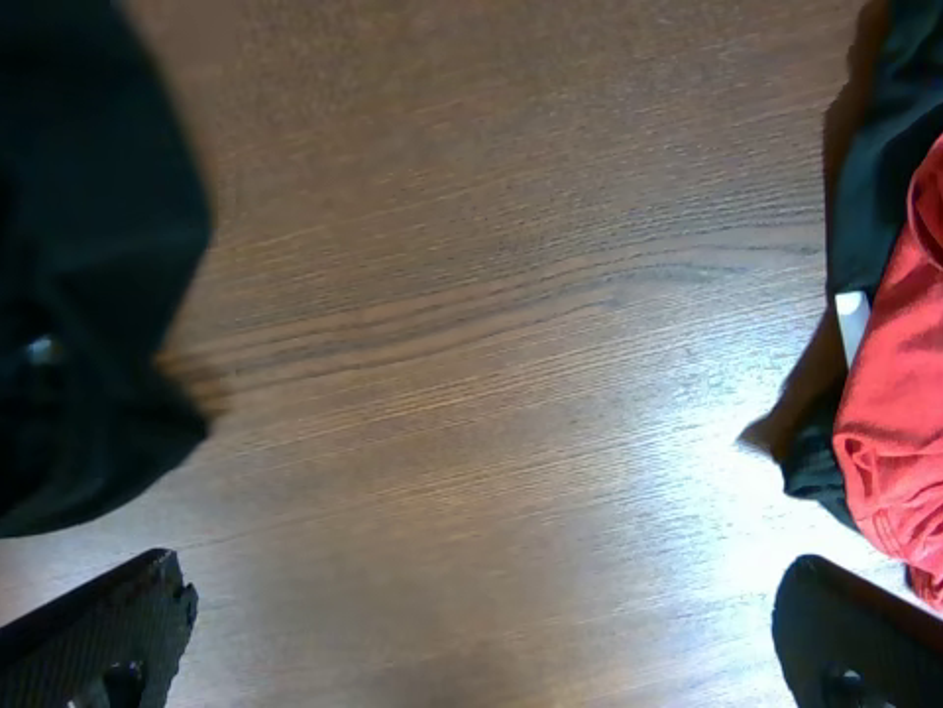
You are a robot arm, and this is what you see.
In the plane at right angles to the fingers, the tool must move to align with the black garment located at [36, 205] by 18.6 centimeters to the left and 1.8 centimeters up.
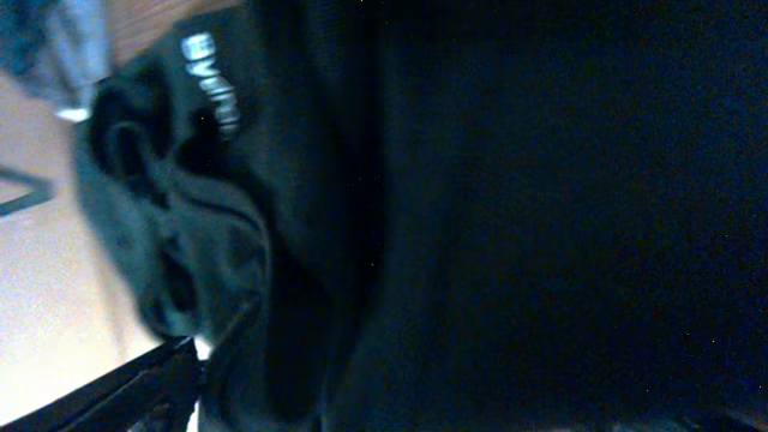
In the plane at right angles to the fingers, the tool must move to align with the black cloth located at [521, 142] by 3.9 centimeters to the right and 4.5 centimeters up.
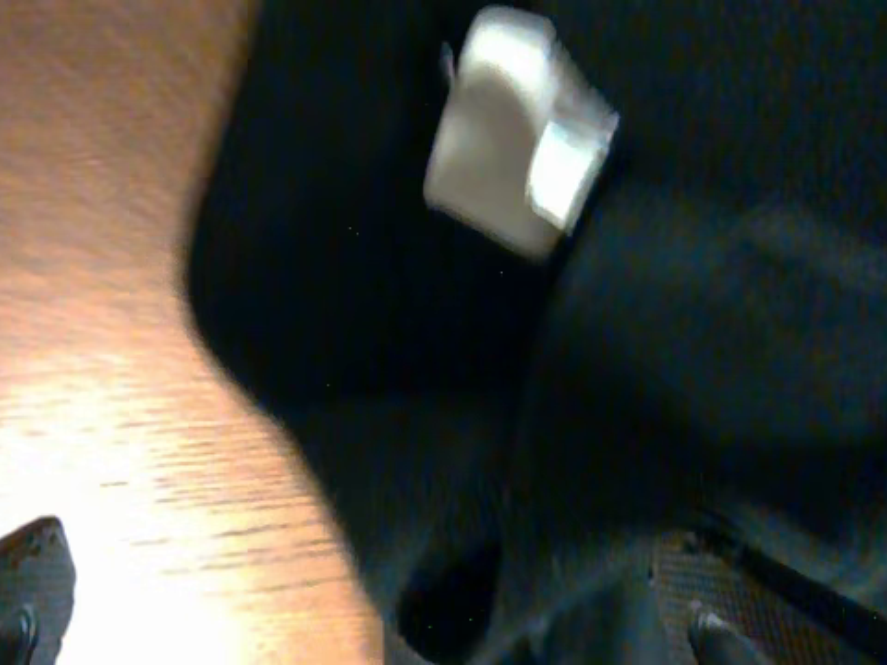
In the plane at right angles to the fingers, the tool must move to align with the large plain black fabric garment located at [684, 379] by 6.9 centimeters to the right and 0.7 centimeters up.
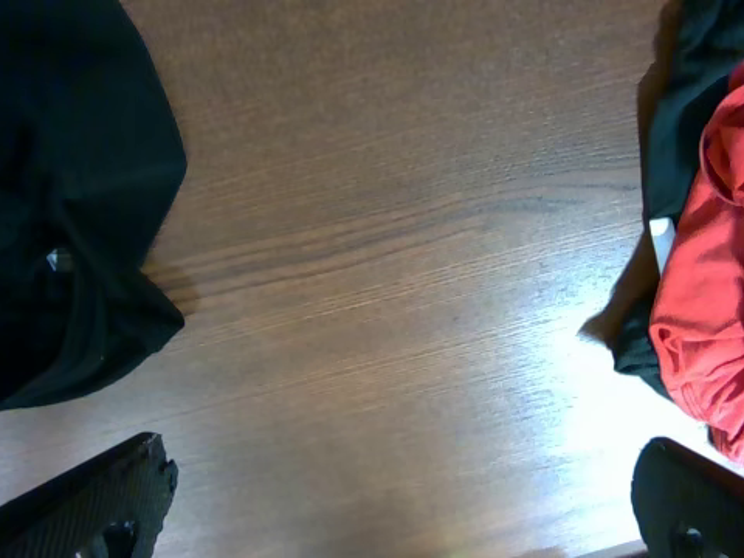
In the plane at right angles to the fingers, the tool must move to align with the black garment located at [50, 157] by 19.2 centimeters to the left and 1.9 centimeters up.
